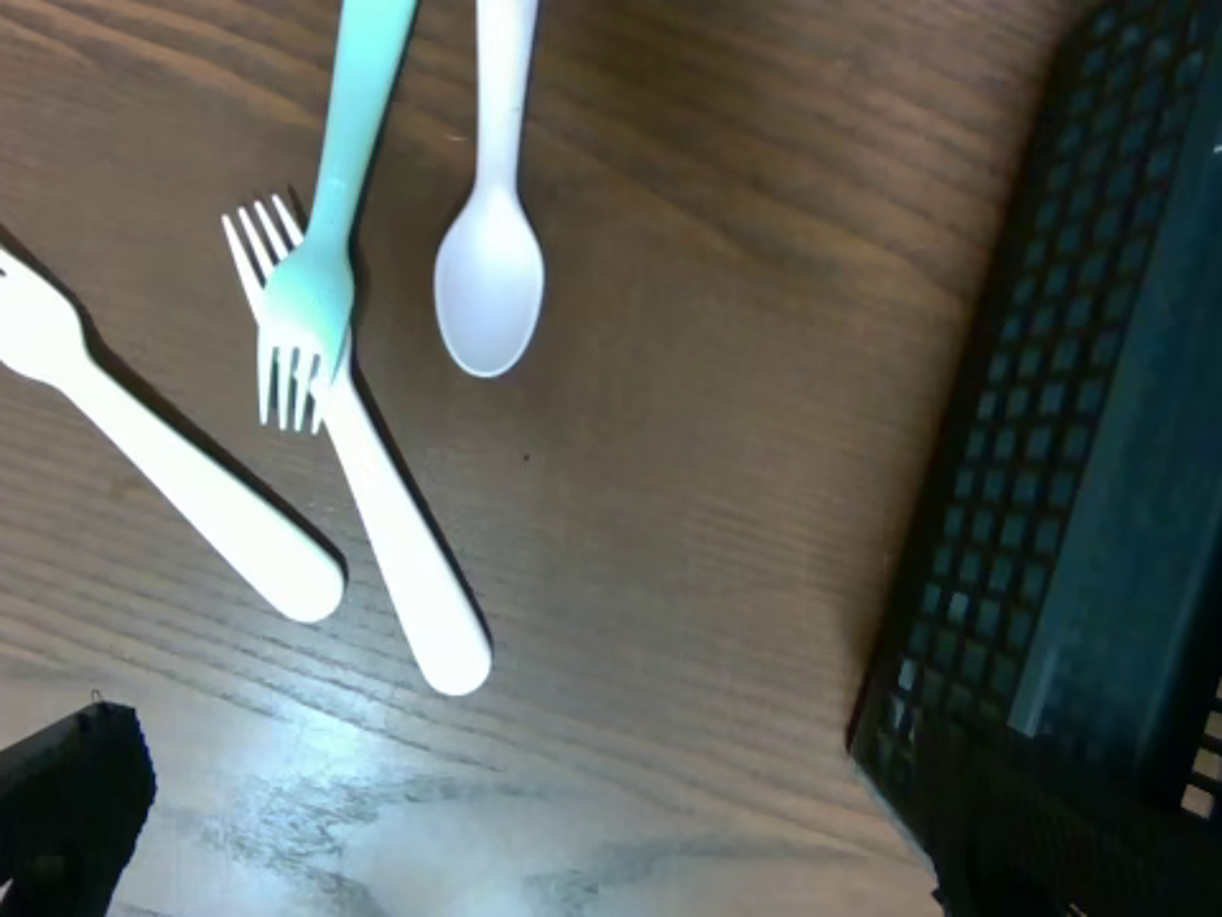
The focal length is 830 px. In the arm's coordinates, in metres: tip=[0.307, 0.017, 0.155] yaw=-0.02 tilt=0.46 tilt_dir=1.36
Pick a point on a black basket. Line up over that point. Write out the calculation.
Black basket: at (1090, 729)
Where the gripper would land: (469, 565)
Offset right in the image ≈ 0.210 m
Offset up in the image ≈ -0.055 m
Image right, in the arm's axes = (cos(yaw), sin(yaw)) = (cos(-0.02), sin(-0.02)) = (1.000, -0.020)
Image up, in the arm's axes = (-sin(yaw), cos(yaw)) = (0.020, 1.000)
Move = offset right × image right + offset up × image up = 0.210 × (1.000, -0.020) + (-0.055) × (0.020, 1.000) = (0.209, -0.059) m
New position = tip + move = (0.307, 0.017) + (0.209, -0.059) = (0.516, -0.042) m
Length of the move = √(0.209² + (-0.059)²) = 0.217 m
Lined up to begin with (within 0.02 m)? 0.217 ≥ 0.02, so no
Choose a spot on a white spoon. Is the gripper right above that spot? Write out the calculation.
White spoon: at (492, 263)
Where the gripper would land: (469, 565)
Offset right in the image ≈ 0.005 m
Offset up in the image ≈ 0.093 m
Image right, in the arm's axes = (cos(yaw), sin(yaw)) = (cos(-0.02), sin(-0.02)) = (1.000, -0.020)
Image up, in the arm's axes = (-sin(yaw), cos(yaw)) = (0.020, 1.000)
Move = offset right × image right + offset up × image up = 0.005 × (1.000, -0.020) + 0.093 × (0.020, 1.000) = (0.007, 0.093) m
New position = tip + move = (0.307, 0.017) + (0.007, 0.093) = (0.314, 0.110) m
Length of the move = √(0.007² + 0.093²) = 0.093 m
Lined up (within 0.02 m)? 0.093 ≥ 0.02, so no
